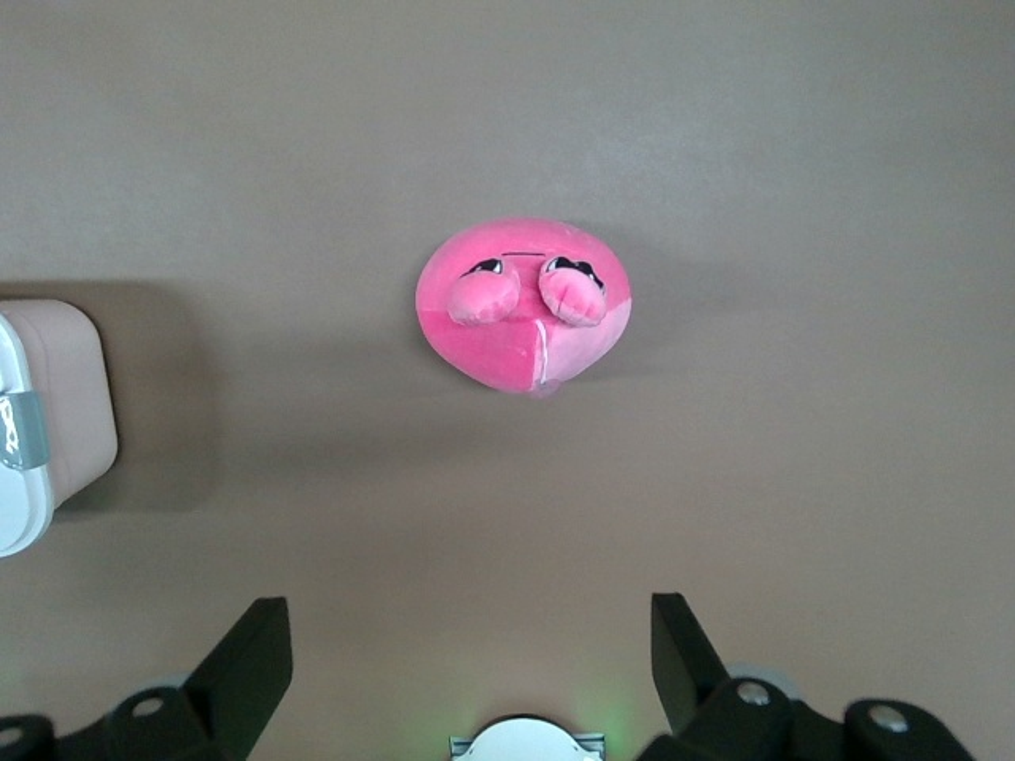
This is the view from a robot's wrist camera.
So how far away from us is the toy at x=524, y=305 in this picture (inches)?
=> 18.2 in
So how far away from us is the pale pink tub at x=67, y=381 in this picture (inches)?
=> 21.9 in
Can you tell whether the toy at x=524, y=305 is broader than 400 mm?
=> nope
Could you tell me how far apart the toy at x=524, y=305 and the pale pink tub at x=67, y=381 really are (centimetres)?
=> 43.0 cm
